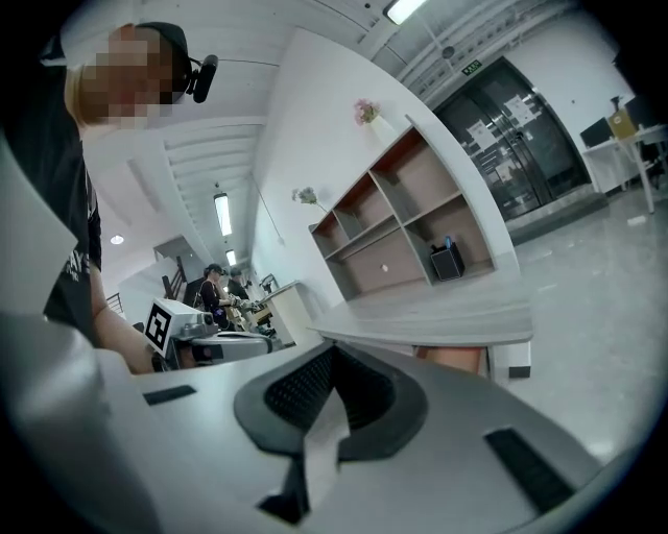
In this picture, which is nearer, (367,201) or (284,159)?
(367,201)

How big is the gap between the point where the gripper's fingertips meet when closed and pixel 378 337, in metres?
0.334

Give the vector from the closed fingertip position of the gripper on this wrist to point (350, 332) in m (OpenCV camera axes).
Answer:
(0.059, 0.174, 0.396)

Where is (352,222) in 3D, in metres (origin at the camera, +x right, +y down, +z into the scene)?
(0.088, -0.213, 0.780)

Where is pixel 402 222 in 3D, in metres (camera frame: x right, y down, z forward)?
(0.237, -0.148, 0.519)

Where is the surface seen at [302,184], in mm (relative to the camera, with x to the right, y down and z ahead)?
(-243, -601, 1086)

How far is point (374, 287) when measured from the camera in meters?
0.895

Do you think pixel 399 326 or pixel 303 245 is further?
pixel 303 245

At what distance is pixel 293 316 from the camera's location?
4.655ft

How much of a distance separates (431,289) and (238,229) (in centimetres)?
350.8

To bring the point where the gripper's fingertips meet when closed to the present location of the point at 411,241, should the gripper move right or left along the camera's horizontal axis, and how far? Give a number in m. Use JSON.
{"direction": "right", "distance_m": 0.277}

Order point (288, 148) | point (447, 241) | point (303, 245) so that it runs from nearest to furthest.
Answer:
1. point (447, 241)
2. point (288, 148)
3. point (303, 245)

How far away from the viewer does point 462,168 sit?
14.87 inches

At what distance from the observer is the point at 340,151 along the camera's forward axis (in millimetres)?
728

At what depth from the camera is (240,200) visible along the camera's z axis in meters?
2.224

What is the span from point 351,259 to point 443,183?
0.627 metres

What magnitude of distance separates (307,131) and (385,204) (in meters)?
0.739

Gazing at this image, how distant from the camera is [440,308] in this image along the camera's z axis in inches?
13.80

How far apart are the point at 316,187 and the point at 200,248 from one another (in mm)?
2877

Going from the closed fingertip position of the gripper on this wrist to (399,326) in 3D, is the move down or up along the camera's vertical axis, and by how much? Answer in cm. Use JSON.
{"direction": "down", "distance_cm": 11.0}

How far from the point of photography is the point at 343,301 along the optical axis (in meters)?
0.983

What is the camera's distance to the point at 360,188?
644mm

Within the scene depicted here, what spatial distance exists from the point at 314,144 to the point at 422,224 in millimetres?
805

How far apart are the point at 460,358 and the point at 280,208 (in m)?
1.698

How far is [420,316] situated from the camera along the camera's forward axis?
373mm

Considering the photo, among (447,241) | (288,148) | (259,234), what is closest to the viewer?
(447,241)

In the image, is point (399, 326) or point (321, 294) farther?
point (321, 294)
